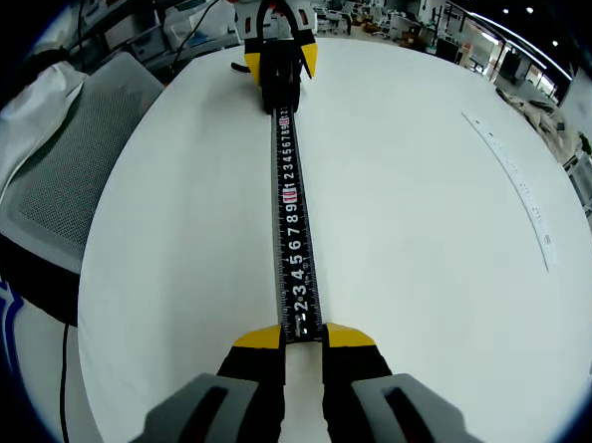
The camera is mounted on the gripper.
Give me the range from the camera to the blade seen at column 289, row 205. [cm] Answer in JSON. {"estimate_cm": 15.3}
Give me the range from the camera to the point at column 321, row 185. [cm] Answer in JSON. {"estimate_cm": 17.8}
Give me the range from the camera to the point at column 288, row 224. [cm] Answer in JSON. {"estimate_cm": 14.5}
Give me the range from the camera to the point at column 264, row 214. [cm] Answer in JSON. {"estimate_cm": 16.7}
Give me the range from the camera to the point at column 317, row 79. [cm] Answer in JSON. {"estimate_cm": 28.4}
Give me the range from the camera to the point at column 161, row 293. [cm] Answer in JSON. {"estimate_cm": 13.9}
